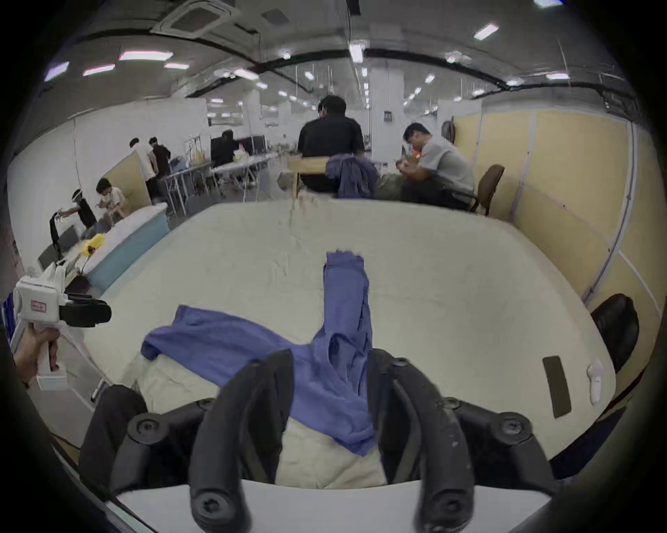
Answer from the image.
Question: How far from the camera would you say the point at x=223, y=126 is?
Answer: 192.5 in, roughly.

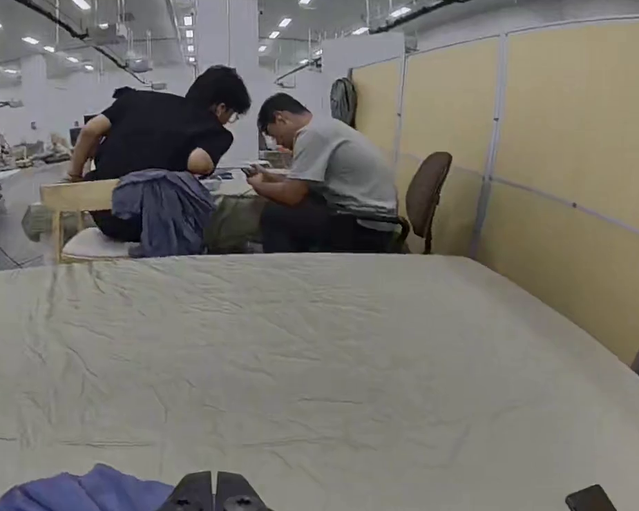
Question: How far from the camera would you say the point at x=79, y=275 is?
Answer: 35.7 in, roughly.

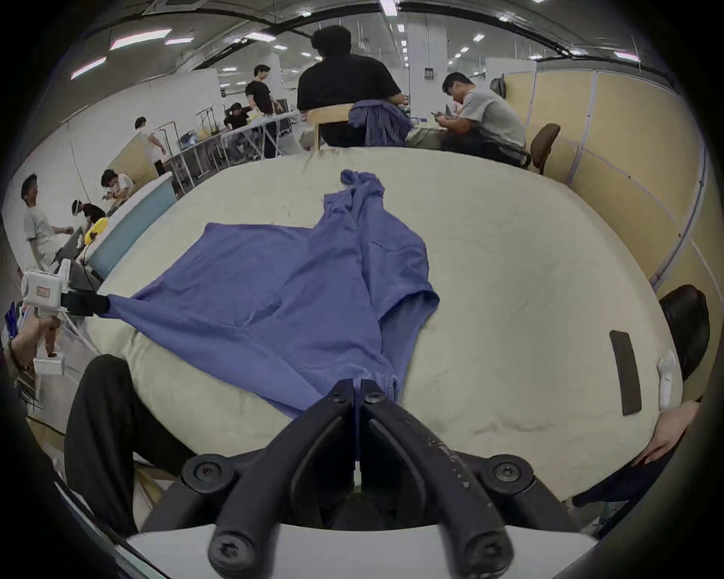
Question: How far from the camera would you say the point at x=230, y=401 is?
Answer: 8.2 in, roughly.

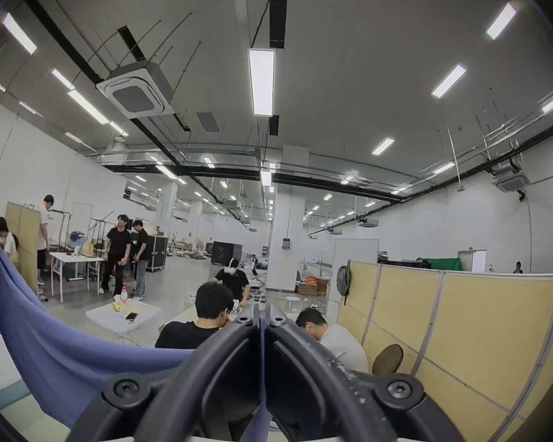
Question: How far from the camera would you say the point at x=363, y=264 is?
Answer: 98.4 in, roughly.

